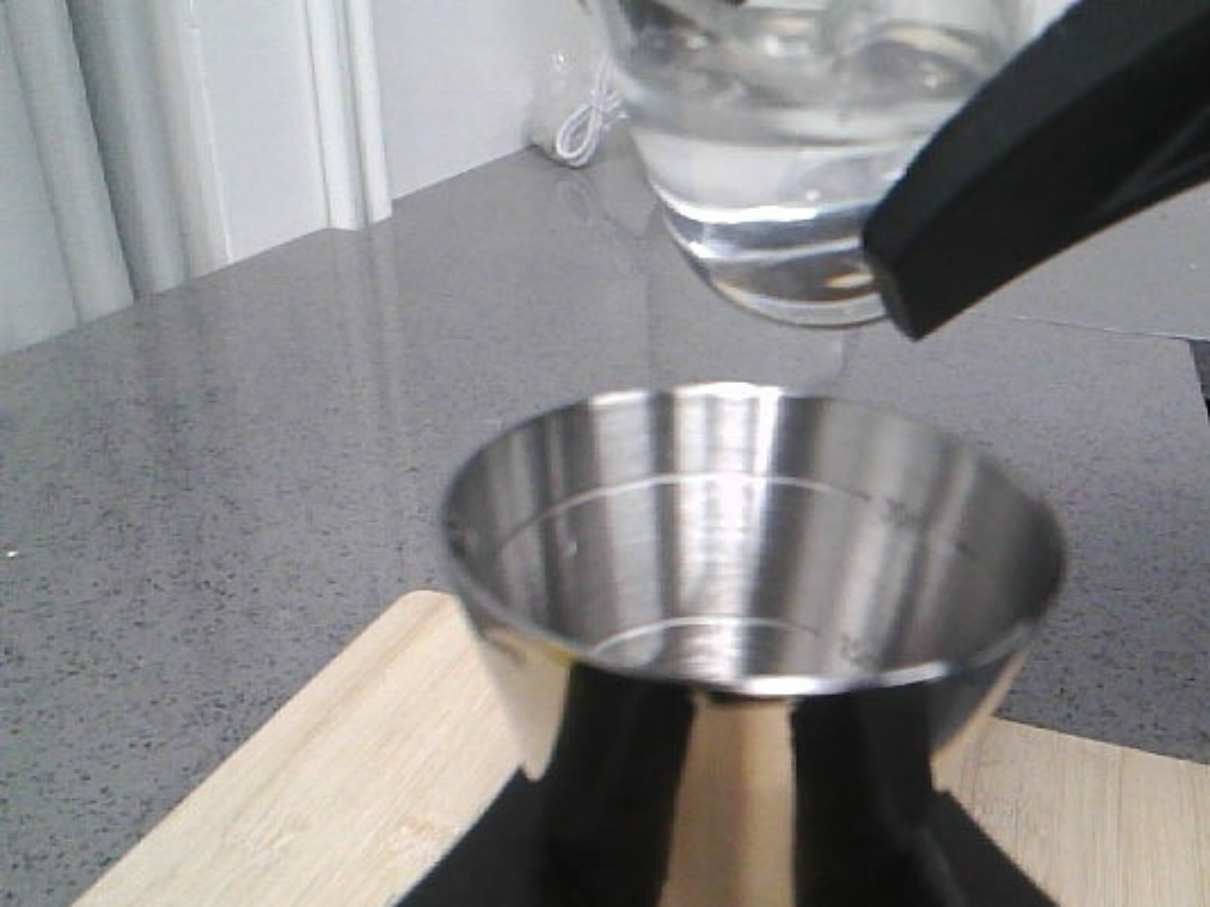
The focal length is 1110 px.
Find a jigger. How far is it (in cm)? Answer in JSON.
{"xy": [747, 598], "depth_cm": 10.8}
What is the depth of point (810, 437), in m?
0.10
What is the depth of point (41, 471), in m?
0.48
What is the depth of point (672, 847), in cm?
7.5
